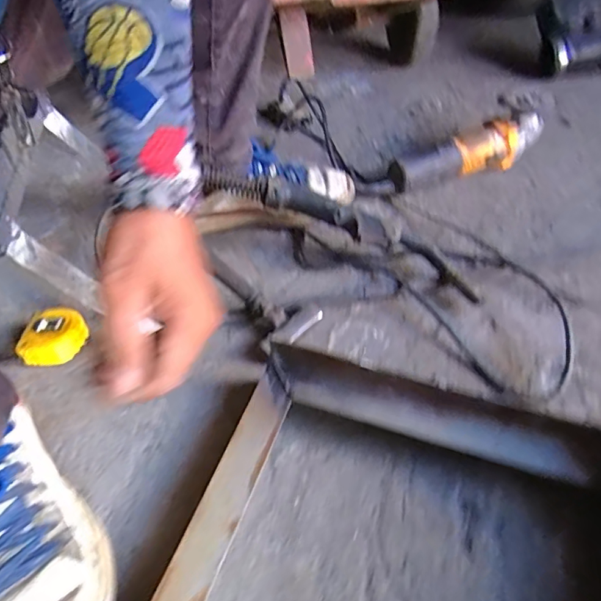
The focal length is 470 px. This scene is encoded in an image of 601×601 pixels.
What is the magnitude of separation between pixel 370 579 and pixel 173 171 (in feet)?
1.131

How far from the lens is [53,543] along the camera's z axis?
36.7cm

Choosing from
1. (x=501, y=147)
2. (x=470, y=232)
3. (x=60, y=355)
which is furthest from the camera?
(x=501, y=147)

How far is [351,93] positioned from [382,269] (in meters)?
0.585

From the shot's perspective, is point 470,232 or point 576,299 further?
point 470,232

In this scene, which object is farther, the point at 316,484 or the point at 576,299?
the point at 576,299

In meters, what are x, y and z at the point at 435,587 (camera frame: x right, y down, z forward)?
(0.107, 0.227, 0.372)

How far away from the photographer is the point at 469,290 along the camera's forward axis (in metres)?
0.560

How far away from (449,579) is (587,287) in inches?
16.13

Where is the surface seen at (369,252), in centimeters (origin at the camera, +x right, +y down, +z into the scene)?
(9.4, -6.6, 63.8)

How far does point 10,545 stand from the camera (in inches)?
14.16

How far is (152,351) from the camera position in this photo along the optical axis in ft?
0.916

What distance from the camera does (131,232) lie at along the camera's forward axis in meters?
0.275

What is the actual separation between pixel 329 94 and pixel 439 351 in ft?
2.293

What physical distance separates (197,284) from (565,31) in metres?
1.217

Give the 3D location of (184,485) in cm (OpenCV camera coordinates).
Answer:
(-10.7, 17.1, 43.9)

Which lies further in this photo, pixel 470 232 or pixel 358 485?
pixel 470 232

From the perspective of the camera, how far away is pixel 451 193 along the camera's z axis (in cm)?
74.3

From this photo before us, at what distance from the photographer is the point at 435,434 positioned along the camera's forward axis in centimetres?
41.7

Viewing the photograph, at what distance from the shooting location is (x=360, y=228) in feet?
1.934

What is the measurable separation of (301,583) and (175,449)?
170 millimetres

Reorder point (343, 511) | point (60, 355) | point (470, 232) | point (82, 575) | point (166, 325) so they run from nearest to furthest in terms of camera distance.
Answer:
point (166, 325) < point (82, 575) < point (343, 511) < point (60, 355) < point (470, 232)

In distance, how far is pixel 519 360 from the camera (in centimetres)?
51.2
